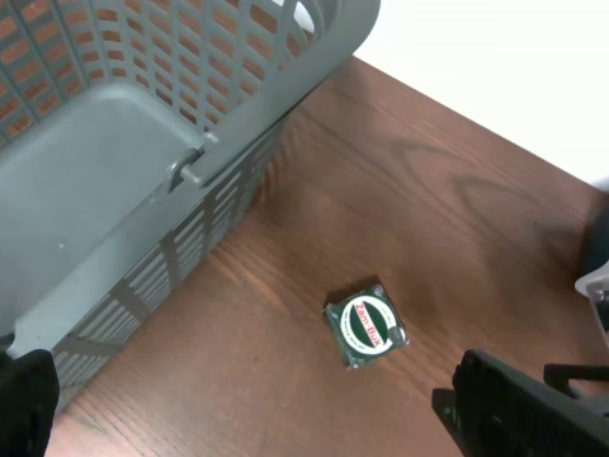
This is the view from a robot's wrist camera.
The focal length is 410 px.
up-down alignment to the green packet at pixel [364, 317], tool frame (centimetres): down by 18.3
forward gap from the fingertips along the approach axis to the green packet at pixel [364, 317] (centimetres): 25.3
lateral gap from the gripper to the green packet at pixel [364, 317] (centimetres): right by 10.9
